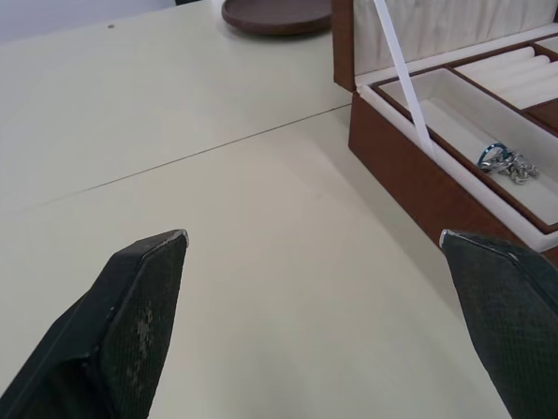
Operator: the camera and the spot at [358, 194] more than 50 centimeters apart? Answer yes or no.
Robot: no
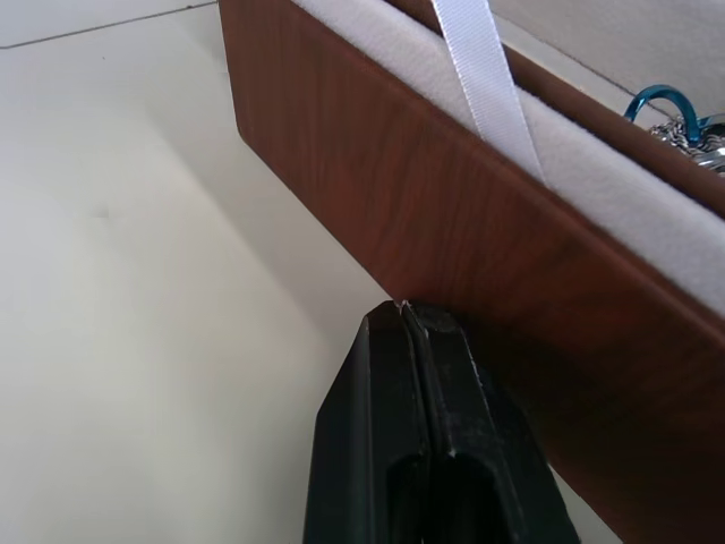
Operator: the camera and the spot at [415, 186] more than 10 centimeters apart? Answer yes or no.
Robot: no
